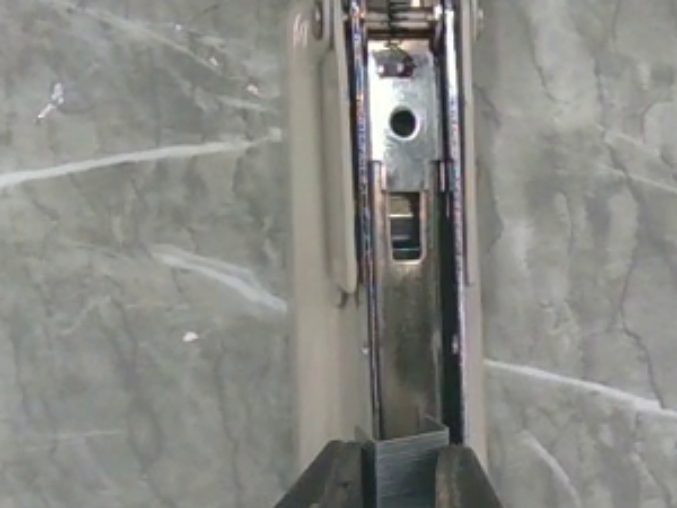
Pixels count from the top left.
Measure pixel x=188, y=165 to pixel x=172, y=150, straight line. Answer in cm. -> About 0.4cm
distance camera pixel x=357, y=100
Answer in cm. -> About 15.3cm
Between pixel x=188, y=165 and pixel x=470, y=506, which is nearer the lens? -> Pixel x=470, y=506
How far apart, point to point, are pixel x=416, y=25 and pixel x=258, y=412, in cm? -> About 7.4cm
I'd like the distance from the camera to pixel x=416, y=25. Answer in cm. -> About 15.3cm
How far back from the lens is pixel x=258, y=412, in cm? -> About 18.0cm
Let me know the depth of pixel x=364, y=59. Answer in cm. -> About 15.3cm
